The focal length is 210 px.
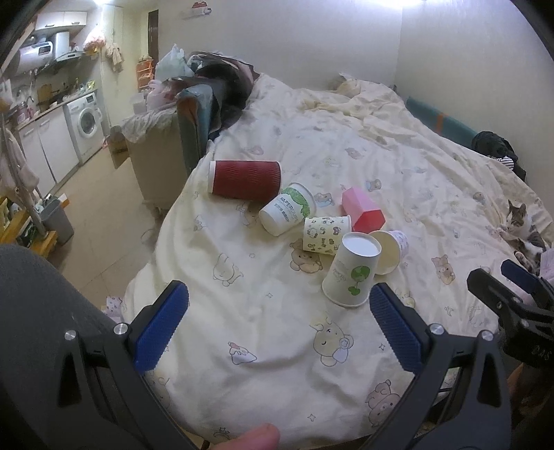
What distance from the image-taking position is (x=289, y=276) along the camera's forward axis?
30.1 centimetres

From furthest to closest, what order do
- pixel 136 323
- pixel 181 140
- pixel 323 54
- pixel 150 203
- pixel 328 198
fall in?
pixel 323 54, pixel 150 203, pixel 181 140, pixel 328 198, pixel 136 323

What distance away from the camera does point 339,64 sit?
133.3 centimetres

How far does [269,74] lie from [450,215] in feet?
5.055

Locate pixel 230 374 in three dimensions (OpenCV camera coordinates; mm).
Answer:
(-44, 142, 159)

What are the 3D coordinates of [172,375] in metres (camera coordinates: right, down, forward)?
(-0.100, 0.146, 0.146)

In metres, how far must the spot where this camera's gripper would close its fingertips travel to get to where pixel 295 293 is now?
0.158

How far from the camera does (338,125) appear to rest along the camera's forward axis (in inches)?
34.08

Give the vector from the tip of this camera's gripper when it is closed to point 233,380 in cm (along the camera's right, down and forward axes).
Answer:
(-4.1, 11.4, 2.6)

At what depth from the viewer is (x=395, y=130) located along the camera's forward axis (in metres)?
0.871

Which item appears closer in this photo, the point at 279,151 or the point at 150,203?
the point at 279,151

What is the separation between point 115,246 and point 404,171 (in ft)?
4.379

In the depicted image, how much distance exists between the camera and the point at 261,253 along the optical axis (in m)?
0.332

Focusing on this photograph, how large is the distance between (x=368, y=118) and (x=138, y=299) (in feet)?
4.055

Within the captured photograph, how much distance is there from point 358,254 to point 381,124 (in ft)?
3.281

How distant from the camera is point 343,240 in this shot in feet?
0.825

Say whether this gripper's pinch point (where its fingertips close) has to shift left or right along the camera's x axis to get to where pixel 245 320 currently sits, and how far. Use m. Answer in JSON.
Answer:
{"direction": "left", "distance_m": 0.037}

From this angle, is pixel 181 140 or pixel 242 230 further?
pixel 181 140

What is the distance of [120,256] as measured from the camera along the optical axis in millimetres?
859

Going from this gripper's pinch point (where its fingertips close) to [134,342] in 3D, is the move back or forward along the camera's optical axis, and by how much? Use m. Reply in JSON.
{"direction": "back", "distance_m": 0.077}

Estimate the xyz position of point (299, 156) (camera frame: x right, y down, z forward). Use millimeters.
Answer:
(61, -188, 589)

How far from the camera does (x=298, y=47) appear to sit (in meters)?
1.232

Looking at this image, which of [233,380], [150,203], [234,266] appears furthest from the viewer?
[150,203]

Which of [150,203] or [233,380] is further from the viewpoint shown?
[150,203]

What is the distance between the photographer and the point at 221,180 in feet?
1.159

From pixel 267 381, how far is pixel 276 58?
1.791 metres

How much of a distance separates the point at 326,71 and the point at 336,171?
1.376 m
